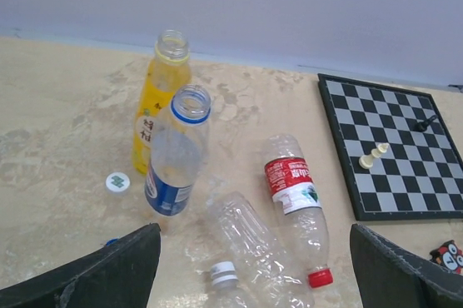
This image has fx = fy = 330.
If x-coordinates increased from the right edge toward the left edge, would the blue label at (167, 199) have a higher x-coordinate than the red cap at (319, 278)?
yes
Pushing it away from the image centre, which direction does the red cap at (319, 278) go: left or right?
right
